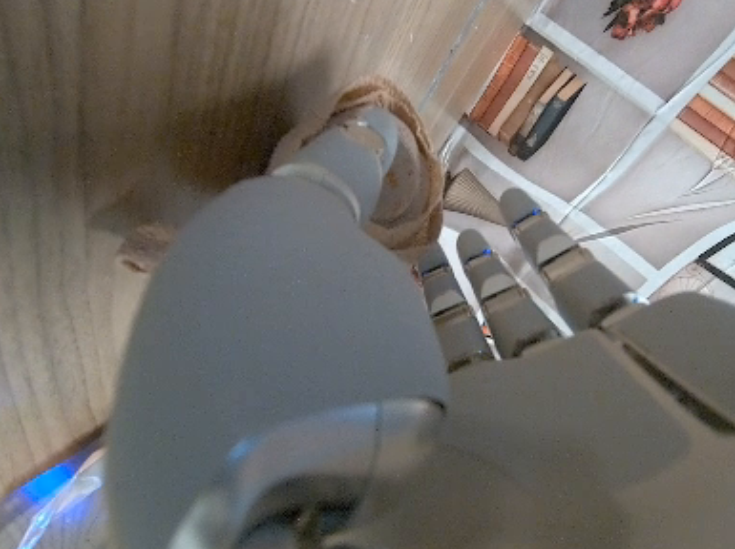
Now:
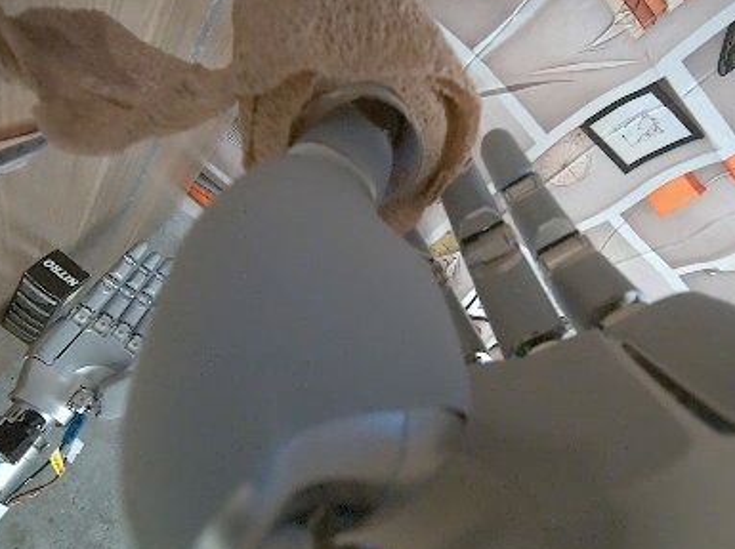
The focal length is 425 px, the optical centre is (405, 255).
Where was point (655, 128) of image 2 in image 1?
out of view
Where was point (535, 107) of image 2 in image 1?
[642, 247]
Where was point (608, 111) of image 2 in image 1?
[724, 245]
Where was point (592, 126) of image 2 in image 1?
[709, 260]
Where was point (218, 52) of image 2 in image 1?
hidden
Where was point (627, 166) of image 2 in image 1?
out of view
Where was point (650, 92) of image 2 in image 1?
out of view
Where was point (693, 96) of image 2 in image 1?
out of view
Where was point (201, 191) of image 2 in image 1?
hidden
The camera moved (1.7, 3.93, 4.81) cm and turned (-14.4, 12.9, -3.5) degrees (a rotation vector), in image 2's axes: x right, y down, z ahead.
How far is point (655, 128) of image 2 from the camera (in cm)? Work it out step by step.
Match in image 1: out of view, so can't triangulate
Depth by eye ≈ 56.1 cm
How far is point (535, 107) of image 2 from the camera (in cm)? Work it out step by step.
Match in image 1: (642, 247)
Lens distortion: small, but non-square pixels can throw off triangulation
Depth by eye ≈ 59.9 cm
